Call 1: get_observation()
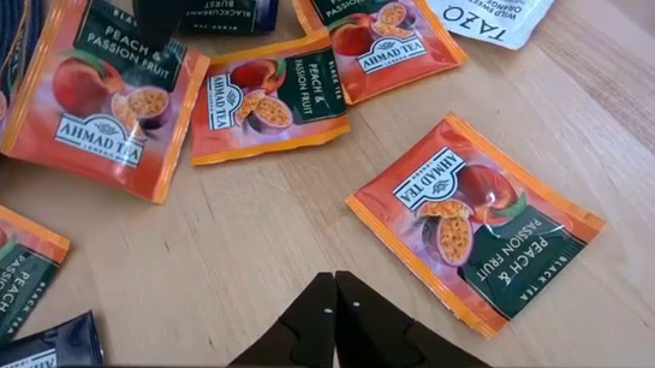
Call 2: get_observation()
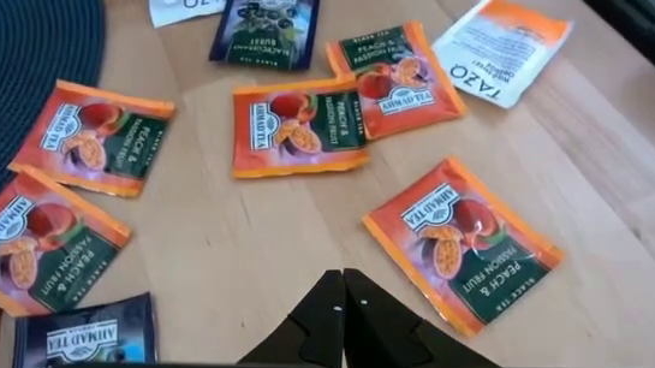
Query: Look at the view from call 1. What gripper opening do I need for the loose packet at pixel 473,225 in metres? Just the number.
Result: 0.074
